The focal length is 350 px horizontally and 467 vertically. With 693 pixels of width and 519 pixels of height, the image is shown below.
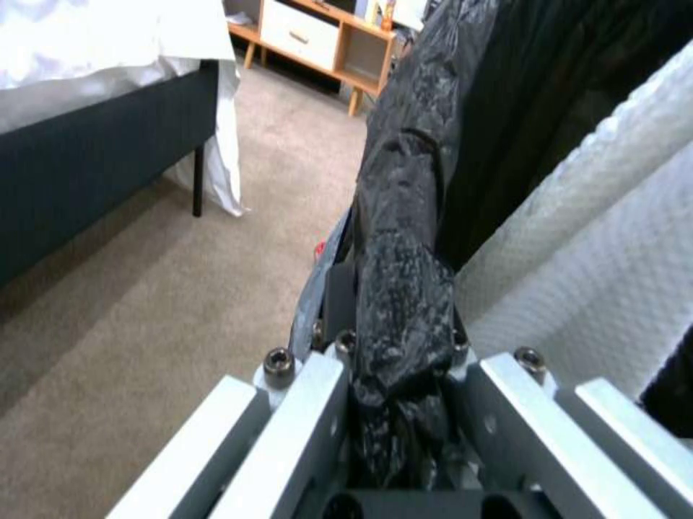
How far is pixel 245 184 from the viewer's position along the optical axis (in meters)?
1.26

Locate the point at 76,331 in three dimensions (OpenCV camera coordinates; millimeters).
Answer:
(-534, 110, 699)

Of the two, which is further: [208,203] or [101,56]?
[208,203]

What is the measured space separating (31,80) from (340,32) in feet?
5.88

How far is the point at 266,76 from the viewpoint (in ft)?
7.29

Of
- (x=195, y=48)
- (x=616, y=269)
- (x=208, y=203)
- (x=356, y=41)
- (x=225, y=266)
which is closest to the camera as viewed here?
(x=616, y=269)

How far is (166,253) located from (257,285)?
0.24m

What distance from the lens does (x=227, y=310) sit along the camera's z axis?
0.85m

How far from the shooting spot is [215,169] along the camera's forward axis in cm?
104.8

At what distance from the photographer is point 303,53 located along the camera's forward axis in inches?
81.96

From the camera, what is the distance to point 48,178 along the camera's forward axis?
52.7cm

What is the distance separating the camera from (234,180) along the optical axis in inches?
42.29

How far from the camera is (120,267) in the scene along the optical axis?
0.84 meters

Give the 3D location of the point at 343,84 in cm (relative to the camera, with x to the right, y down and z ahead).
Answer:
(-1.2, -91.0, 247.3)

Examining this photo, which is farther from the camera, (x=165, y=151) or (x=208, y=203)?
(x=208, y=203)

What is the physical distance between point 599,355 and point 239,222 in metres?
1.07

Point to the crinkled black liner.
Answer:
(404, 303)

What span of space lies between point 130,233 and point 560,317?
1029mm
